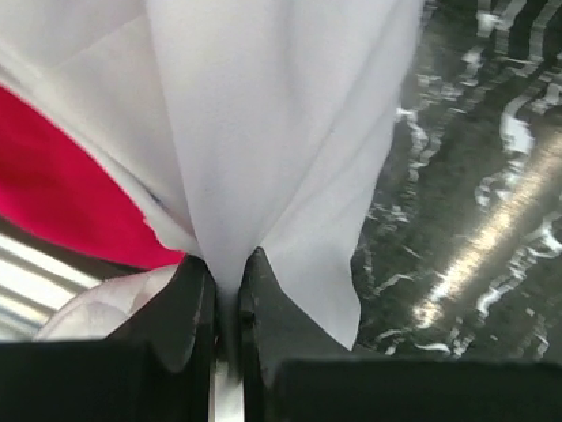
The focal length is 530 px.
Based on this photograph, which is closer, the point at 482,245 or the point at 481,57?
the point at 481,57

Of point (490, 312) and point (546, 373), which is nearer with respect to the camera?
point (546, 373)

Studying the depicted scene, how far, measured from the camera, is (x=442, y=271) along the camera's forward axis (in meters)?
0.359

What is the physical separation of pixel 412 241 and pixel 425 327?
2.75 inches

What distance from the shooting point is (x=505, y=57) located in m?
0.297

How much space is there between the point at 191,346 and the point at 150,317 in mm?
16

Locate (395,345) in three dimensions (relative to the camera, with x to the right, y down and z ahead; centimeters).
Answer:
(8.0, 9.4, 38.6)

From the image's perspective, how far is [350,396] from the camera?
0.033m

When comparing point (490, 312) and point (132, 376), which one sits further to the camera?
point (490, 312)

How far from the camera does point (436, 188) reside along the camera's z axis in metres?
0.332

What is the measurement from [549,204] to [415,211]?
0.265 feet

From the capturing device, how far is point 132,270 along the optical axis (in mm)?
355

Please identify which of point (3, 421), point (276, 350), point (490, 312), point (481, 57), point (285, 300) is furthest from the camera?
point (490, 312)

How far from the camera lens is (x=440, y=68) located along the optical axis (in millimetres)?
299

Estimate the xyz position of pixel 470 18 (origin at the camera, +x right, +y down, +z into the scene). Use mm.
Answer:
(102, -104, 287)

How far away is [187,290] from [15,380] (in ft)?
0.241

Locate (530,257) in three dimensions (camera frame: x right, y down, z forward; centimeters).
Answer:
(16.0, 3.0, 35.5)

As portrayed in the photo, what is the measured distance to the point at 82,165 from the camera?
0.270 metres

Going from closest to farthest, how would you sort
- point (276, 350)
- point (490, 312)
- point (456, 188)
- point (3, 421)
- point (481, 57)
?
point (3, 421) < point (276, 350) < point (481, 57) < point (456, 188) < point (490, 312)

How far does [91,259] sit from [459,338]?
26.0cm

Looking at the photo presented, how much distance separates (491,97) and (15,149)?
0.857ft

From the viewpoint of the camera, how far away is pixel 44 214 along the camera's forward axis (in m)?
0.270

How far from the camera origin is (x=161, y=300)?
10.0cm
